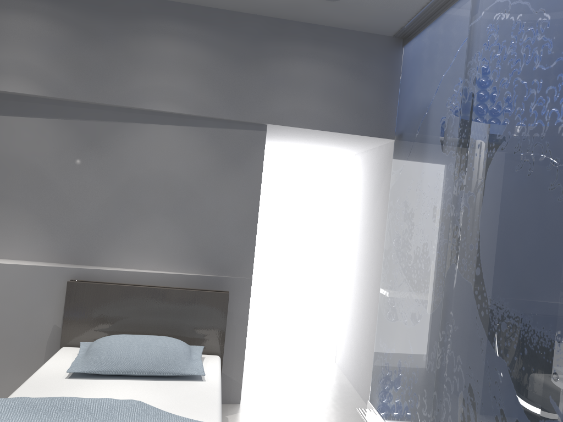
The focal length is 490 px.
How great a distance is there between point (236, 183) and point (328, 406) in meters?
1.77

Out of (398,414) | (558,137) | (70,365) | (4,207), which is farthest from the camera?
(4,207)

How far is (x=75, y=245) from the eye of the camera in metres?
3.31

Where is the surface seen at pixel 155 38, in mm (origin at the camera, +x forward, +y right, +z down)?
(3304, -851, -1172)

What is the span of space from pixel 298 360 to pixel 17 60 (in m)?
3.36

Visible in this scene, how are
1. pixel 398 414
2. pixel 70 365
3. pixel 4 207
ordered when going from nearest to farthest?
pixel 70 365, pixel 398 414, pixel 4 207

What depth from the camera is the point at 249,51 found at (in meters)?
3.41

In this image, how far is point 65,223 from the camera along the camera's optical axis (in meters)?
3.30

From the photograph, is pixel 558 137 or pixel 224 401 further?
pixel 224 401

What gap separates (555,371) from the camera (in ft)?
5.53

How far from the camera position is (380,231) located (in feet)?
12.3

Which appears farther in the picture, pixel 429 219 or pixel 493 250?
pixel 429 219

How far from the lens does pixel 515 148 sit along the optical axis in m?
2.03

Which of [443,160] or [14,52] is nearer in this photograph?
[443,160]

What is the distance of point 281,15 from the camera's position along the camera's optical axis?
11.1 ft

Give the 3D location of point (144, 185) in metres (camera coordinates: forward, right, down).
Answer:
(3.37, -0.95, -0.17)

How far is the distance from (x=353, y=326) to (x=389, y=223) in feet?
3.75

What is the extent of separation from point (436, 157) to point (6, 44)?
281cm

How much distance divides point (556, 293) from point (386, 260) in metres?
1.78

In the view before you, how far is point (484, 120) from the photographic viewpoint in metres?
2.30

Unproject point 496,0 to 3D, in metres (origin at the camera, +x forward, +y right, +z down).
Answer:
(2.30, 1.01, -0.99)

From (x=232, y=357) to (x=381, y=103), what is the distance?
6.97 feet

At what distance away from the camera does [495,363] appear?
203cm
